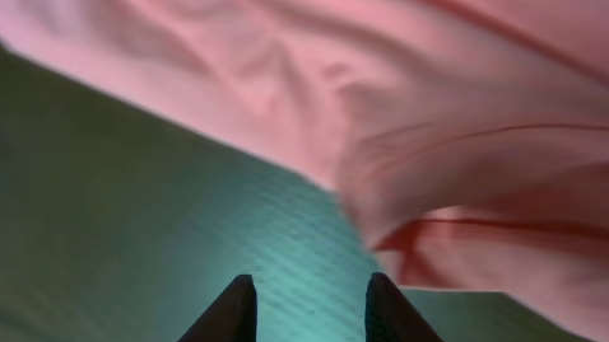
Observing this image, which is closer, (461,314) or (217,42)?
(461,314)

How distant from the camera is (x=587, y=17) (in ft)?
0.382

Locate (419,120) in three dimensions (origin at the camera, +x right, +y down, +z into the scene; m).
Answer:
(0.038, -0.017, 0.136)

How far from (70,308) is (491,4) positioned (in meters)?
0.224

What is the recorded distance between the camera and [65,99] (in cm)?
19.4

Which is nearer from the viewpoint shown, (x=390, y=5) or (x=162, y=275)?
(x=390, y=5)

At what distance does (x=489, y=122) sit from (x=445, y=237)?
0.129 feet

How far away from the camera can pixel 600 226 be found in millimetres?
119

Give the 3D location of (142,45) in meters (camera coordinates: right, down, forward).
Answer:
(-0.069, -0.053, 0.174)

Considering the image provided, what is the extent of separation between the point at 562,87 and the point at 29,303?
255mm

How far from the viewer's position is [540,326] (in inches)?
5.06

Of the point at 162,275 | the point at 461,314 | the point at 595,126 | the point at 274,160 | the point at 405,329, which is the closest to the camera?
the point at 405,329

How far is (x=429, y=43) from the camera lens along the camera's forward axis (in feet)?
0.434

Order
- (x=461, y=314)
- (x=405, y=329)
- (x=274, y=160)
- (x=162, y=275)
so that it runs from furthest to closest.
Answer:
(x=162, y=275)
(x=274, y=160)
(x=461, y=314)
(x=405, y=329)

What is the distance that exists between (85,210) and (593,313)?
8.00 inches

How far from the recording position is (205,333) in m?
0.067

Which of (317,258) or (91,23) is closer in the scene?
(317,258)

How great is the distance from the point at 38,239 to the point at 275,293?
0.430ft

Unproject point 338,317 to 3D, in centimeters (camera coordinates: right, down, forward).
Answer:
(1.2, 5.4, 15.4)

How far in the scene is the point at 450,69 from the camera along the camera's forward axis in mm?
131

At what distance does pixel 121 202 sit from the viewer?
0.187m

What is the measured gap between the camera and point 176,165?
0.571ft
